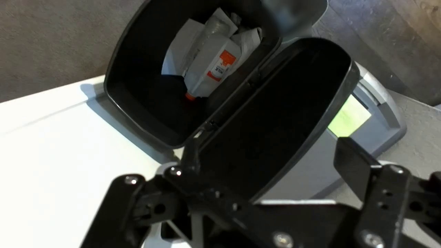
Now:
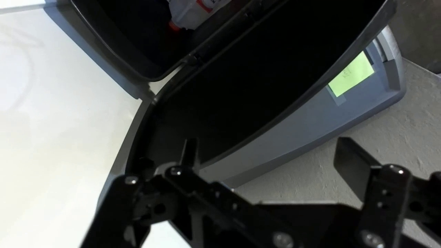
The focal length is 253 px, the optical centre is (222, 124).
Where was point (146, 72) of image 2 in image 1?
[170, 142]
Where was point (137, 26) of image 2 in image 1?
[159, 103]
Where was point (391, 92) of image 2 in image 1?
[393, 130]
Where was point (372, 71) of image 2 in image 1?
[370, 114]
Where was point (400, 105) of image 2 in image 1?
[407, 140]
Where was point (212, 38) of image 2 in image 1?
[223, 106]
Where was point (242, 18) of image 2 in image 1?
[246, 86]
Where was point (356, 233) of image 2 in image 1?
on the gripper
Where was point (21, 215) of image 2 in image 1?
out of view
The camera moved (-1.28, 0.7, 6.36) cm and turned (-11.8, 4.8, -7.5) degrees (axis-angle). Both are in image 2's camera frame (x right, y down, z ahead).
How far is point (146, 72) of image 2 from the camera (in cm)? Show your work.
In image 1: (170, 142)
Lens distortion: small
Corrected for the turn = (170, 142) rotated by (11.8, -4.8, 7.5) degrees = (148, 81)
Parallax in y = 81 - 72 = 9 px, too small to triangulate
Depth by eye ~ 54.5 cm
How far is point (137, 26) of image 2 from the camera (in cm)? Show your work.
In image 1: (159, 103)
Lens distortion: small
Corrected for the turn = (159, 103) rotated by (11.8, -4.8, 7.5) degrees = (140, 37)
Parallax in y = 37 - 26 = 11 px
Pixels from centre = 37 - 124 = -87 px
Depth = (focal length * move down - pixels from centre * move ahead) / parallax = (253 * 0.7 - (-87) * 6.36) / 11 = (177.1 - (-553.32)) / 11 = 730.42 / 11 = 66.4 cm
